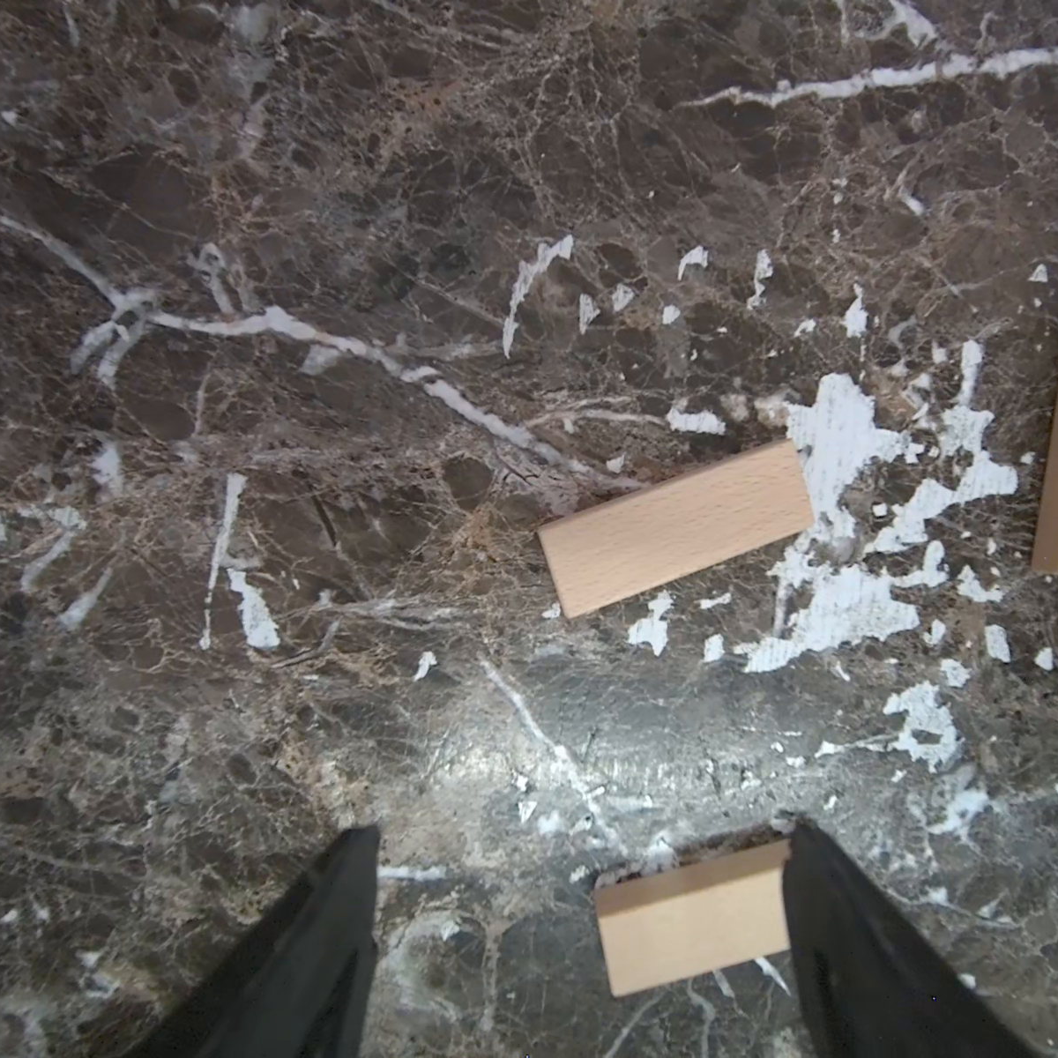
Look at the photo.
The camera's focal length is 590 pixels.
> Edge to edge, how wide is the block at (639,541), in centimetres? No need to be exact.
roughly 3 cm
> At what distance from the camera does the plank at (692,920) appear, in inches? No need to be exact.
The plank at (692,920) sits about 8 in away.
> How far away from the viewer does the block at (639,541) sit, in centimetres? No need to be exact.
19 cm from the camera.
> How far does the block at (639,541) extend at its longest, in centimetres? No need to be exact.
Estimated 9 cm.
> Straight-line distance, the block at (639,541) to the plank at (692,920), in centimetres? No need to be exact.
My estimate is 13 cm.
